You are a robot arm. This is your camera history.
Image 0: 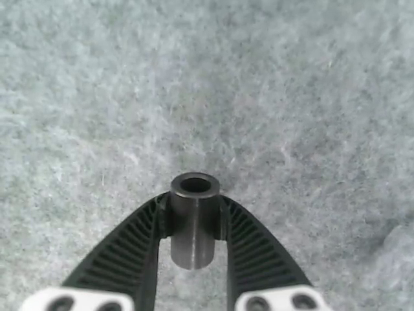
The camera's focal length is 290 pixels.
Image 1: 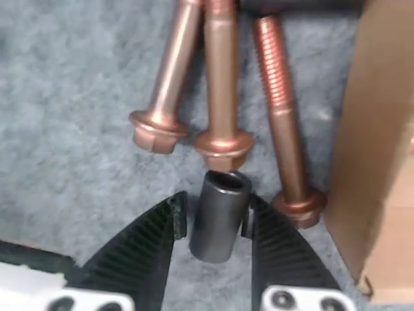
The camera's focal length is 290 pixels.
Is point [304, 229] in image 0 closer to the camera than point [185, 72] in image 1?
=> no
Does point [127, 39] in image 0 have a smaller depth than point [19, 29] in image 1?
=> no
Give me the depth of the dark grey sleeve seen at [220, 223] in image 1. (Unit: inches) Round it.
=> about 5 in
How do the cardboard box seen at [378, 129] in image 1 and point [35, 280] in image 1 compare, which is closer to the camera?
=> the cardboard box seen at [378, 129] in image 1
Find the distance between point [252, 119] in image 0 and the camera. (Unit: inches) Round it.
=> about 5 in
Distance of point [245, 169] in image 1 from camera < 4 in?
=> no
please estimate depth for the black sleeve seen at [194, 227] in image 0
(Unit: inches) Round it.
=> about 4 in
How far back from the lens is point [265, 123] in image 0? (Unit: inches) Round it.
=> about 5 in
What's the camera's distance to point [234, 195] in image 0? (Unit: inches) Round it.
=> about 5 in
